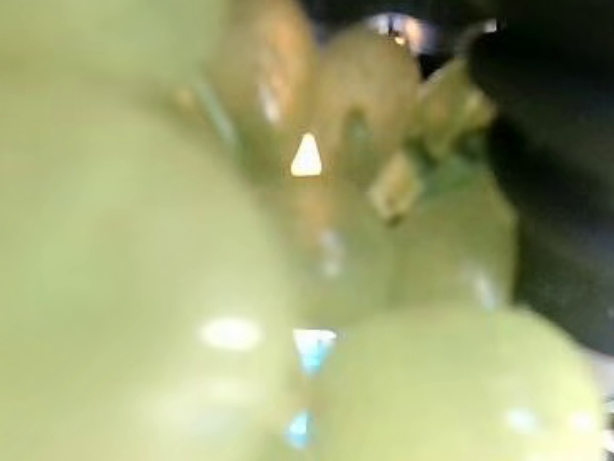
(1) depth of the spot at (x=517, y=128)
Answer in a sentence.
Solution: The range from the camera to the spot at (x=517, y=128) is 6.1 centimeters.
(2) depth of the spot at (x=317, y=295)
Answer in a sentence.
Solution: The range from the camera to the spot at (x=317, y=295) is 7.2 centimeters.
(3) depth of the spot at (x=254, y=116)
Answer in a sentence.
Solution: The range from the camera to the spot at (x=254, y=116) is 7.4 centimeters.
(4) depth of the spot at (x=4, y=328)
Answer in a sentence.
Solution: The range from the camera to the spot at (x=4, y=328) is 8.3 centimeters.
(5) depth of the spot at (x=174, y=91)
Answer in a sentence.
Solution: The range from the camera to the spot at (x=174, y=91) is 6.9 centimeters.
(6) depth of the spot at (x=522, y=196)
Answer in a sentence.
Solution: The range from the camera to the spot at (x=522, y=196) is 6.3 centimeters.
